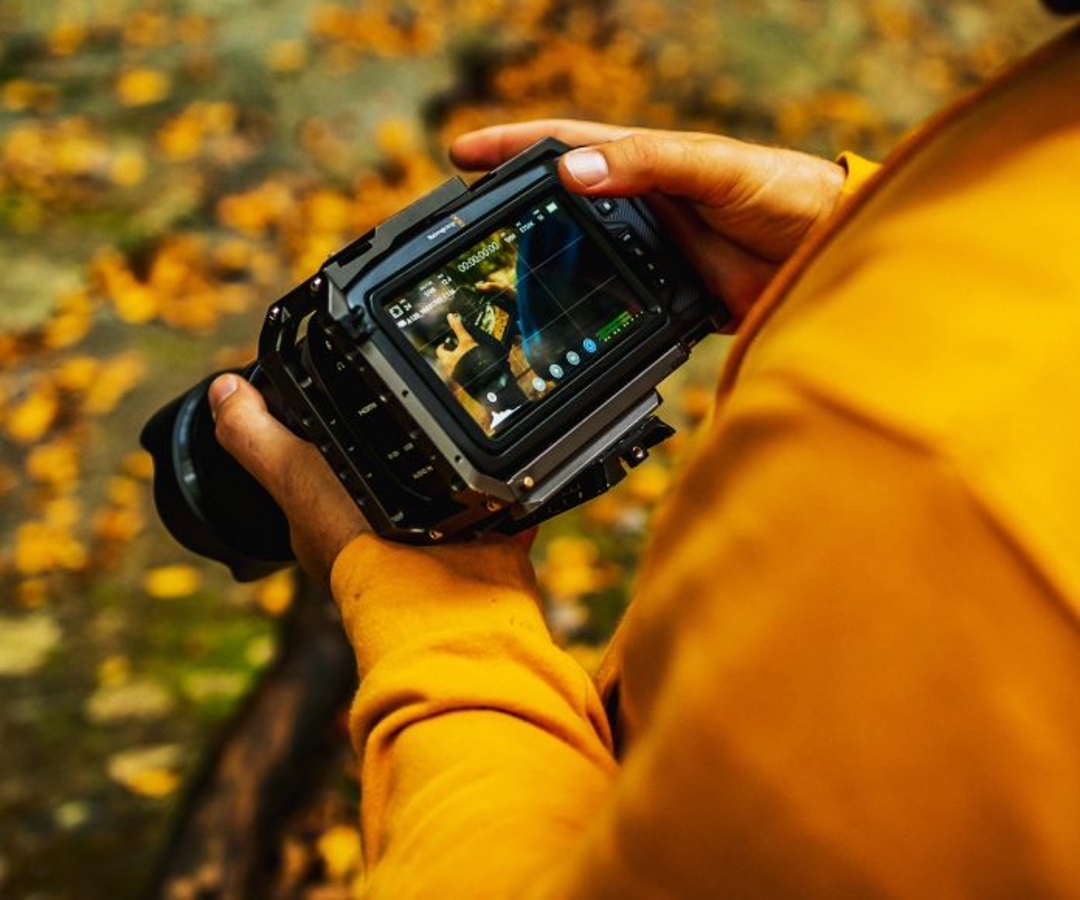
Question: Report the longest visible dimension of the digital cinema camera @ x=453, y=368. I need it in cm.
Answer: 22.2 centimetres or so.

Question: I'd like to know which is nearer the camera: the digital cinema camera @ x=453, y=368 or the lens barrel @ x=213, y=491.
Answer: Going with the digital cinema camera.

